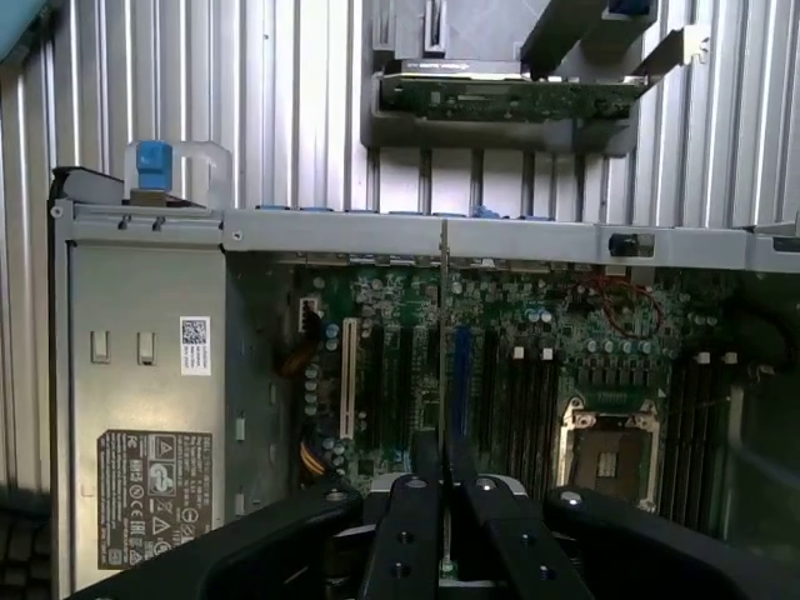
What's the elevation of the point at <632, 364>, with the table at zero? approx. 2.1cm
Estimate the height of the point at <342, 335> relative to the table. approx. 1.8cm
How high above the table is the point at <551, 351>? approx. 3.7cm
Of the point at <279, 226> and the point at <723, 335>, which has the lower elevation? the point at <723, 335>
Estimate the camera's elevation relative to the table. approx. 37.7cm
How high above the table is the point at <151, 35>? approx. 0.0cm
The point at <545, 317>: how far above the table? approx. 2.7cm
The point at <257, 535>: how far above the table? approx. 29.3cm
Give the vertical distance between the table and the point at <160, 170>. approx. 16.1cm
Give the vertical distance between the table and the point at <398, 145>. approx. 0.0cm
